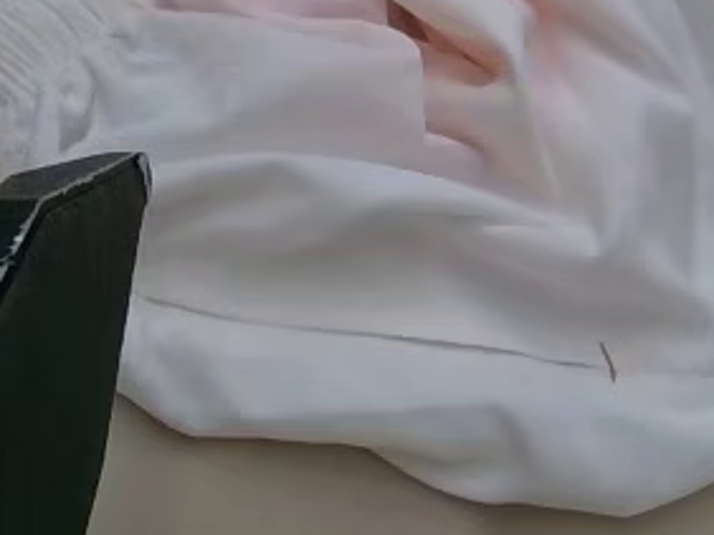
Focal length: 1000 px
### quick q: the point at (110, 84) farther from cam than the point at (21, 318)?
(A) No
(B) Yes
B

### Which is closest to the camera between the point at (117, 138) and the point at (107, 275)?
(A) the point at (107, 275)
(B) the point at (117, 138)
A

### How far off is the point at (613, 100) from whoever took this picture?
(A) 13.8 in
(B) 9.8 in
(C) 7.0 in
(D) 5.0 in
B

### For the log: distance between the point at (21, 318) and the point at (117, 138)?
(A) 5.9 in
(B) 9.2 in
A

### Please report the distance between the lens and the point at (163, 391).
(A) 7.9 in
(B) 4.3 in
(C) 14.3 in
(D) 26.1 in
A

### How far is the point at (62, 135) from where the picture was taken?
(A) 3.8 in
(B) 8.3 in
B

